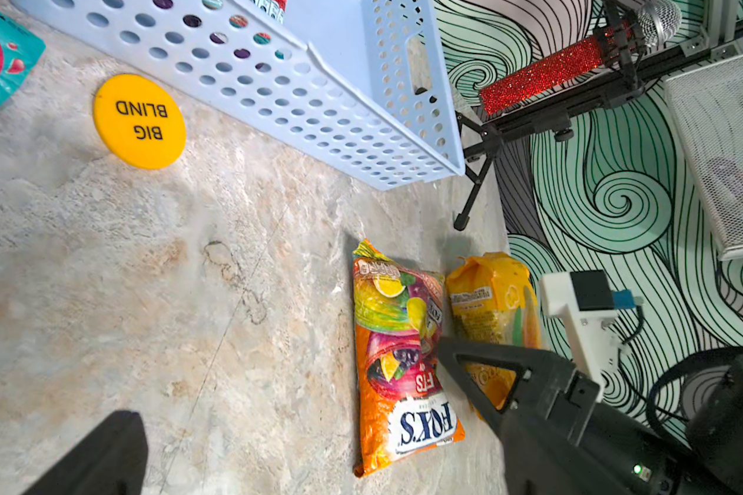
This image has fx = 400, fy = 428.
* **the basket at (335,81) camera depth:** 23.2 cm
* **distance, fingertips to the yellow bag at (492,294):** 40.1 cm
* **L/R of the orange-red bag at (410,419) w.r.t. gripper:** right
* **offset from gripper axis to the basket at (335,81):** 0.8 cm to the right, then 4.3 cm up
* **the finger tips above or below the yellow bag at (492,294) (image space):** below
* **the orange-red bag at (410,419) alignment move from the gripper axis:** 6.6 cm to the right, then 18.4 cm down
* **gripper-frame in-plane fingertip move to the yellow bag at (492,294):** 19.1 cm to the right, then 19.8 cm down
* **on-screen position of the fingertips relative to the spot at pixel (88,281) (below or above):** below
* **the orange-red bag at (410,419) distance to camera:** 30.0 cm
